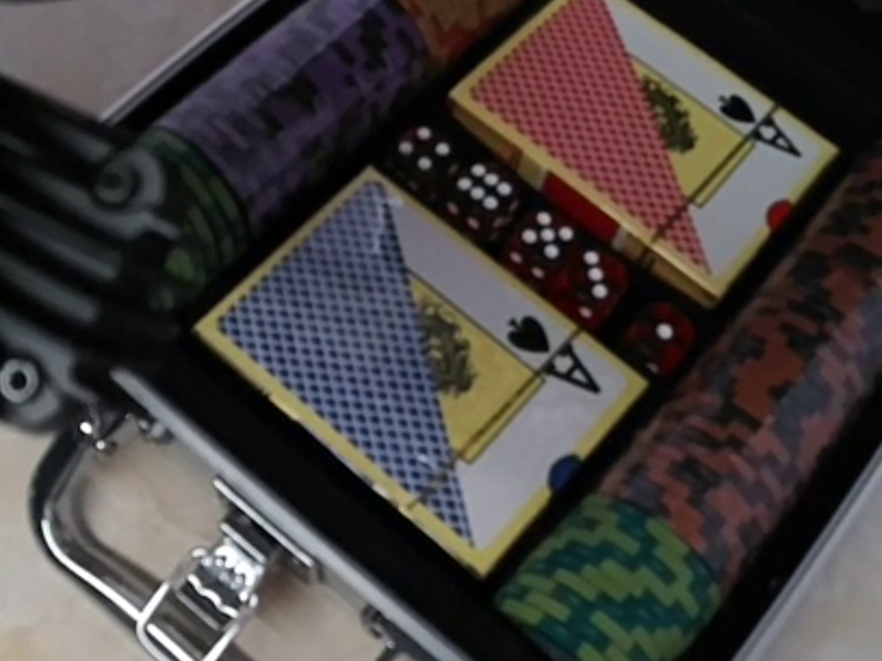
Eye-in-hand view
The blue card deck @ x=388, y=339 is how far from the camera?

Relative to the camera, the blue card deck @ x=388, y=339 sits at a depth of 10.3 inches.

